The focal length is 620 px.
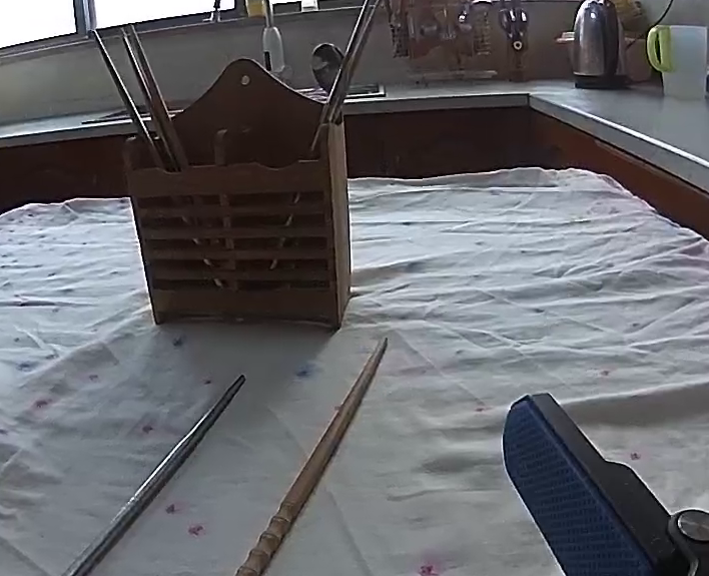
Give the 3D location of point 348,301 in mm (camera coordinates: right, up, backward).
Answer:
(-4, -10, -466)

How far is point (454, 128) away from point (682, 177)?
32.35 inches

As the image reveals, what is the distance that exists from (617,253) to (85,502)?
0.450m

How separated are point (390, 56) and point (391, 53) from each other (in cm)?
1.1

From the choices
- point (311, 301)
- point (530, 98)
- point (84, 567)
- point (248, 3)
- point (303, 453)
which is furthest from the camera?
point (248, 3)

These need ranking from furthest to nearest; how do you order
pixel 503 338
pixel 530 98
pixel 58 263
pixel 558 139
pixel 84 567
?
1. pixel 530 98
2. pixel 558 139
3. pixel 58 263
4. pixel 503 338
5. pixel 84 567

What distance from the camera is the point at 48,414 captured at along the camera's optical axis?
323mm

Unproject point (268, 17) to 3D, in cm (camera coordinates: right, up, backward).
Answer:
(-24.2, 81.4, -172.6)

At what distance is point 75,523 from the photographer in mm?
243

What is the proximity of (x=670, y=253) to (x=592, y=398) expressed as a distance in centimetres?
23.4

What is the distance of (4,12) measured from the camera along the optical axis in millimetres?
1990

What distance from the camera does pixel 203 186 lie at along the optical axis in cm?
40.3

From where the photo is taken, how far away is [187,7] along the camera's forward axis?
1.999 m

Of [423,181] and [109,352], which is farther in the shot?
[423,181]

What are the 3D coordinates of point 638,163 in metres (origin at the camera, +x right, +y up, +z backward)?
(0.398, 0.157, -0.777)

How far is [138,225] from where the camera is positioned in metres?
0.421

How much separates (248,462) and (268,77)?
0.280 metres

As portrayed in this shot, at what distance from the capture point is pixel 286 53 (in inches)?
73.57

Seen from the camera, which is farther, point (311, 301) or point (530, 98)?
point (530, 98)

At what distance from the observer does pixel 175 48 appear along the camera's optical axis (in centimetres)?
190.6

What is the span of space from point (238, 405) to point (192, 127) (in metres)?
0.226

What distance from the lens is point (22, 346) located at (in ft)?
1.319

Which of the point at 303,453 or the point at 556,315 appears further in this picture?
the point at 556,315
